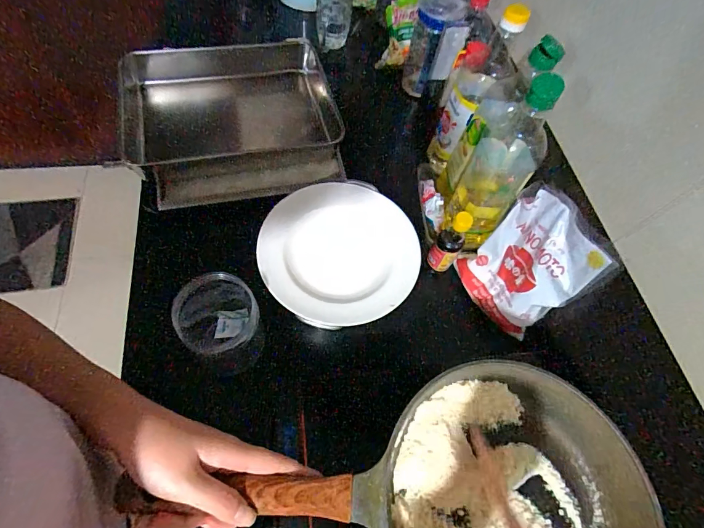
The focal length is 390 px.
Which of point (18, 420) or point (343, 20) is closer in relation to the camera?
point (18, 420)

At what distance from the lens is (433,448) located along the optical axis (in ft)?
1.267

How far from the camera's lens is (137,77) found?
73.9 cm

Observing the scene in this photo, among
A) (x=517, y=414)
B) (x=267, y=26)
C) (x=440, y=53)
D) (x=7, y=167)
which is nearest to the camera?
(x=517, y=414)

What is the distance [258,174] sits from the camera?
67.1 centimetres

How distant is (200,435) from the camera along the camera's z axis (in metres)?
0.287

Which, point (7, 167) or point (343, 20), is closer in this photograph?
point (343, 20)

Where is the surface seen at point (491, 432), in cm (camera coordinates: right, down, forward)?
(14.7, 17.8, 42.0)

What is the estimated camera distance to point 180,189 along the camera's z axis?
2.075ft

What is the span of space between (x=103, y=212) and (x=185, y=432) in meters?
1.748

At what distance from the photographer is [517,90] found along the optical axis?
0.542 metres

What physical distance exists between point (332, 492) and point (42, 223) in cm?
185.0

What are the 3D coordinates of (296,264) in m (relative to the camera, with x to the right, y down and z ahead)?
(-0.075, 0.000, 0.517)

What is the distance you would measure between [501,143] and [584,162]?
0.107 metres

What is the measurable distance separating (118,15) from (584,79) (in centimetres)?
155.1

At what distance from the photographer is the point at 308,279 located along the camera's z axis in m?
0.510

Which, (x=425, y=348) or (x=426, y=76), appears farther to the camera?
(x=426, y=76)

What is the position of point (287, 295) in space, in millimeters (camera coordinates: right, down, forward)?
(-82, 40, 487)

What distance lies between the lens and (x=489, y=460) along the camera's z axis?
401 millimetres

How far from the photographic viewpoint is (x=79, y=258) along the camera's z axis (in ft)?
5.345

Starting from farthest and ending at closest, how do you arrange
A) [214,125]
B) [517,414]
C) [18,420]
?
[214,125]
[517,414]
[18,420]

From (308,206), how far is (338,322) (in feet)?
0.615

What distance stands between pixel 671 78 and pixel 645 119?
1.80 inches
